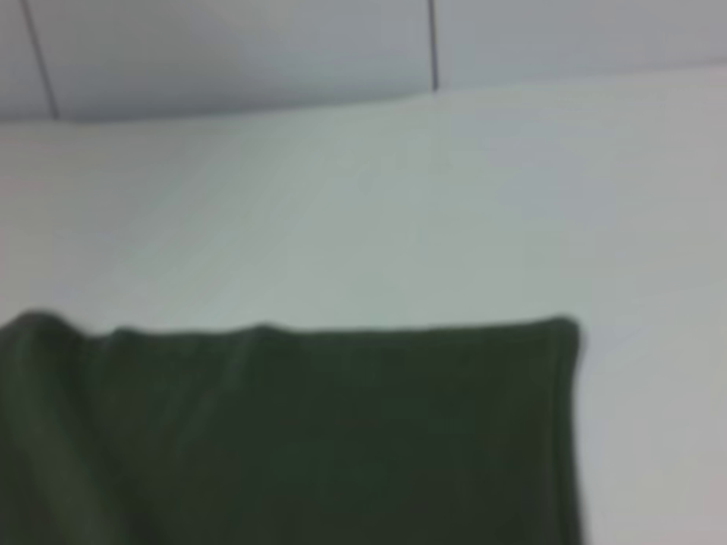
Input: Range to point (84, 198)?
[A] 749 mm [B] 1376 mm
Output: A
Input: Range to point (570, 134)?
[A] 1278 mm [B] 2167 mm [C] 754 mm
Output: C
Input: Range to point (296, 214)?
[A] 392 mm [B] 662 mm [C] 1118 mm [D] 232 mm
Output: B
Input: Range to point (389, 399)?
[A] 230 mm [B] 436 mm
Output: B
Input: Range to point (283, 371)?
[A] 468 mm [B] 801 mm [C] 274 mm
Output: A
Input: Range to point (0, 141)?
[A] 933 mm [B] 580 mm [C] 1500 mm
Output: A
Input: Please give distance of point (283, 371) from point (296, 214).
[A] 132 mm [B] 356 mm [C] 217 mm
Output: C
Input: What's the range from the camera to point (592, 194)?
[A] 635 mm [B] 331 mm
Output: A
